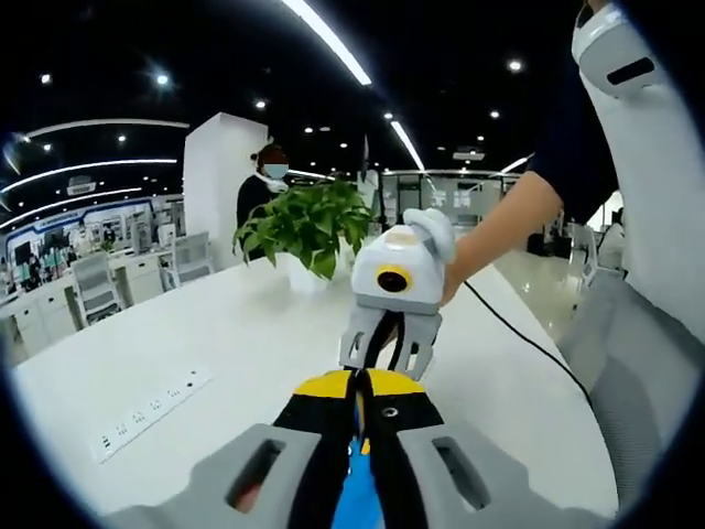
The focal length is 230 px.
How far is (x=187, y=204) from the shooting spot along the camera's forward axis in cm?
279.8

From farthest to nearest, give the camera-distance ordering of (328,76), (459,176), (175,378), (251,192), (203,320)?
1. (459,176)
2. (328,76)
3. (251,192)
4. (203,320)
5. (175,378)

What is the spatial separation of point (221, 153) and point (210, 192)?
0.552 meters

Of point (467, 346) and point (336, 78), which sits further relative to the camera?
point (336, 78)

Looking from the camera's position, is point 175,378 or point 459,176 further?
point 459,176

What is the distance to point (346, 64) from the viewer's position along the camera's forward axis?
5.729 ft

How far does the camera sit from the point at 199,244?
211.3 cm

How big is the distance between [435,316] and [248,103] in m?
3.876

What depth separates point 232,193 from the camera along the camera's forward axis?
278.1 cm

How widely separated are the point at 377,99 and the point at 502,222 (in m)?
3.851

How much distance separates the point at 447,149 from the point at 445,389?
5.943 m

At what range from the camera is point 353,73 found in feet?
6.285

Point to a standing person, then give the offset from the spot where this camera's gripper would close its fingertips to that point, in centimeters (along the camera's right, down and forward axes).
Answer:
(267, 187), offset (-58.0, -55.3, 124.3)

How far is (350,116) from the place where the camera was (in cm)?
357.7

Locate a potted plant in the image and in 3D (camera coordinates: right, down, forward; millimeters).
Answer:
[303,226], at (-132, -95, 560)

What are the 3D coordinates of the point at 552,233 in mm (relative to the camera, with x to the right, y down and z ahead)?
(4541, -741, 3956)

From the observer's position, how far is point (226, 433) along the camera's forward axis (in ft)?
0.634

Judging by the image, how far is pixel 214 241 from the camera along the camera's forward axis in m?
2.683

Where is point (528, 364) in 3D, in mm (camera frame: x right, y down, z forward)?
(280, 162, 278)
